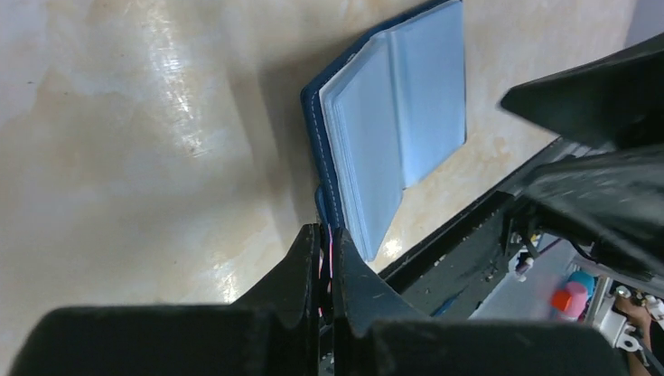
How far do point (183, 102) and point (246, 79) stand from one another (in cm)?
2.7

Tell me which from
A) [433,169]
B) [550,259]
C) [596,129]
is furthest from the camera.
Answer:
[550,259]

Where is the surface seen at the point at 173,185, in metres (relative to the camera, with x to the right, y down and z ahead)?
(-0.059, -0.001, 0.144)

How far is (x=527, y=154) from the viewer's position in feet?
1.355

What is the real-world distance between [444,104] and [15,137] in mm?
215

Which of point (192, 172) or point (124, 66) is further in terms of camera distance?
point (192, 172)

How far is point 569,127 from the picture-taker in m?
0.200

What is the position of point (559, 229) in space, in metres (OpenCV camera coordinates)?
(0.263, 0.048, 0.453)

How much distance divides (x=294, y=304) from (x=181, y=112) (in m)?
0.092

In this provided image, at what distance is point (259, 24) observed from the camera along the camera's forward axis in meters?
0.149

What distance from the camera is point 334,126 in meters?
0.154

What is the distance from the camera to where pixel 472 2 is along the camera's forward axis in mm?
249

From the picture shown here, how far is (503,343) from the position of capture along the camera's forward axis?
31 mm

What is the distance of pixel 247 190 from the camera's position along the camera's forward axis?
6.68 inches

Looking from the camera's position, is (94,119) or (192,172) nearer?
(94,119)

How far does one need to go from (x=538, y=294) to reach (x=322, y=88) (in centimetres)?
64.8

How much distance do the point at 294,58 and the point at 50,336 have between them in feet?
0.493

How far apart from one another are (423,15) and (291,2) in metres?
0.083

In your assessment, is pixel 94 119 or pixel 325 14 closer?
pixel 94 119

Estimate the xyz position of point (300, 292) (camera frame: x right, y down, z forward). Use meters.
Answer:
(-0.007, 0.022, 0.084)

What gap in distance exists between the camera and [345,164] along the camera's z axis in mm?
164

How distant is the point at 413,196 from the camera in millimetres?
272

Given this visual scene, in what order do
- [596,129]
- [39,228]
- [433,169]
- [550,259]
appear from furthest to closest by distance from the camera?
[550,259]
[433,169]
[596,129]
[39,228]
